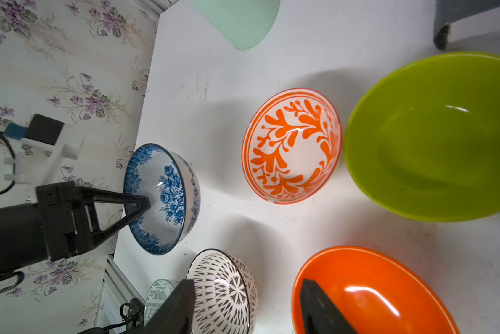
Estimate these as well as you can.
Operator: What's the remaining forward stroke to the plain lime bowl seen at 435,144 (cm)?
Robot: roughly 10.1 centimetres
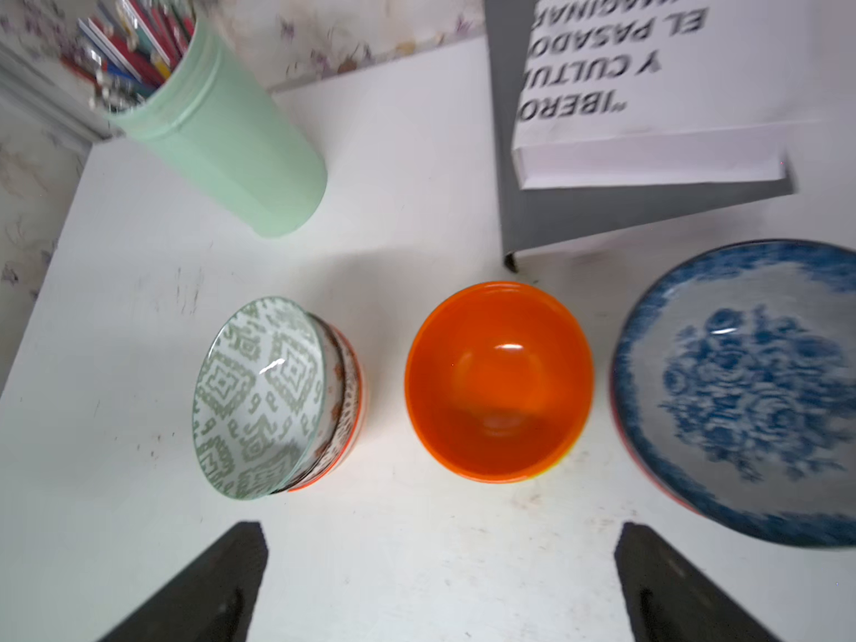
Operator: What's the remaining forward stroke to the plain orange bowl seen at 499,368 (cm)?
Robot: roughly 16.6 centimetres
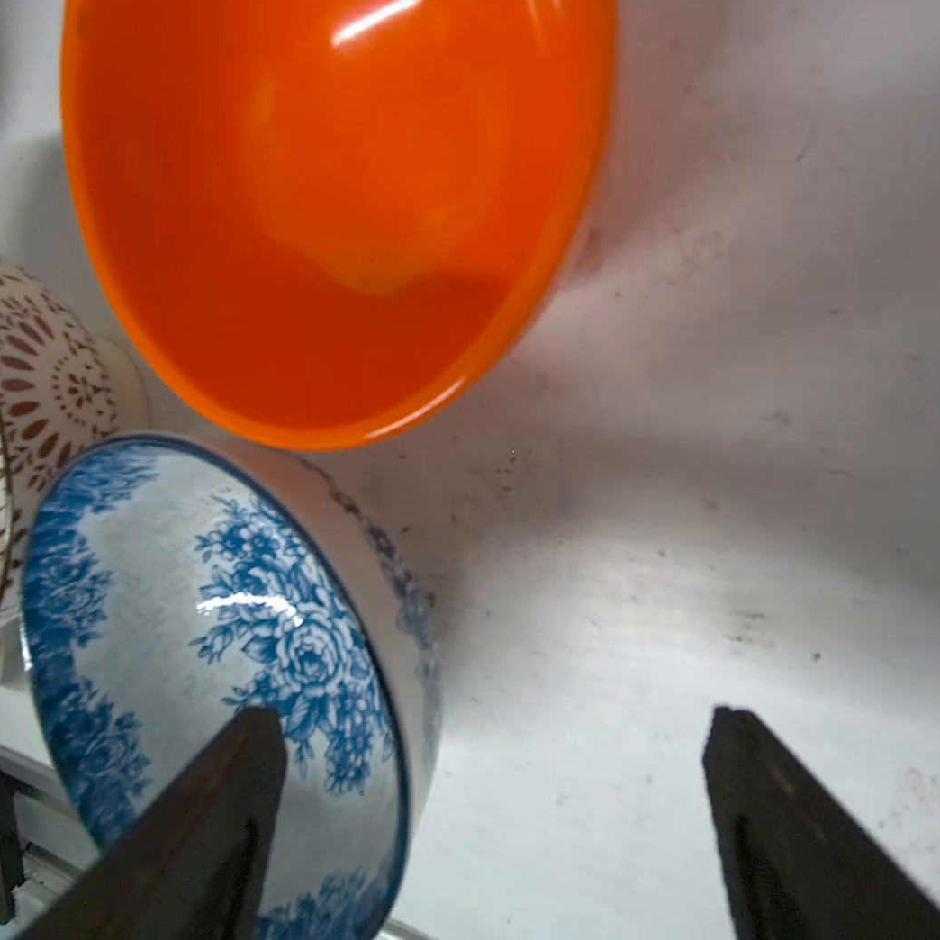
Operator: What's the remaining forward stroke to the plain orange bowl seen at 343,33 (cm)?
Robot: roughly 9.0 centimetres
